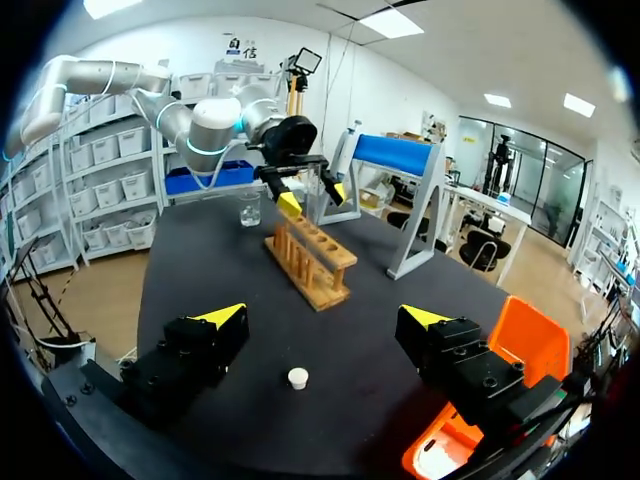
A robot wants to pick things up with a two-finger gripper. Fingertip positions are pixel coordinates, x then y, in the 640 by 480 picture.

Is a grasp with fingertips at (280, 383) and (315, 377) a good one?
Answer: Yes

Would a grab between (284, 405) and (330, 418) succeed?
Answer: No

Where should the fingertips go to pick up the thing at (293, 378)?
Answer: [[280, 381], [316, 381]]

